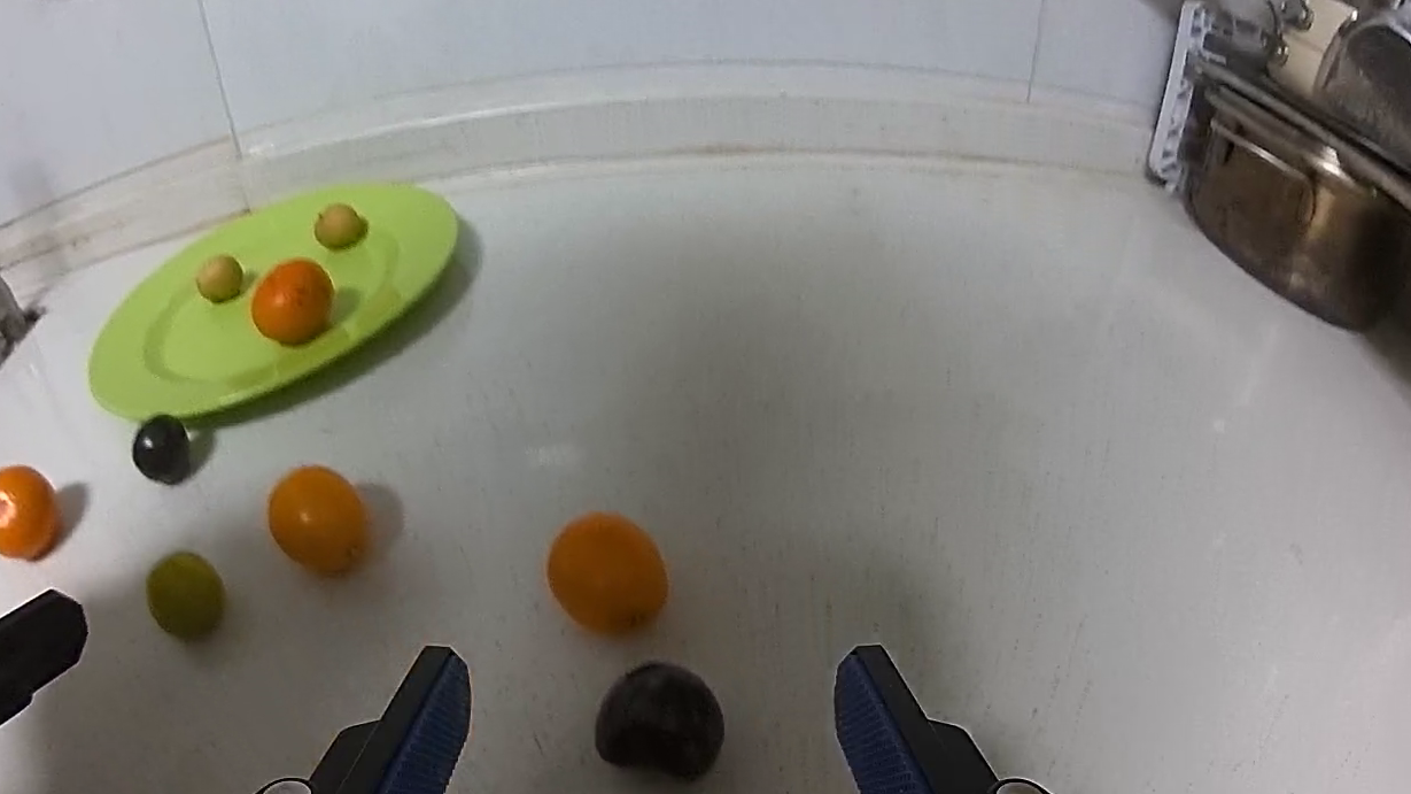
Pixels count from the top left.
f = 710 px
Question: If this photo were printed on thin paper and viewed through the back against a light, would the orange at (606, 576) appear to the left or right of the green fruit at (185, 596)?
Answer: left

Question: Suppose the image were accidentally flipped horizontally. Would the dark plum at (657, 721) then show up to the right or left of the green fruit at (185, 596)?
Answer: left

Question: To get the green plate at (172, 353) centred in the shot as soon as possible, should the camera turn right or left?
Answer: left

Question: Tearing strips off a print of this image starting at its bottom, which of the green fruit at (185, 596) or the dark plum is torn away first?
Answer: the dark plum

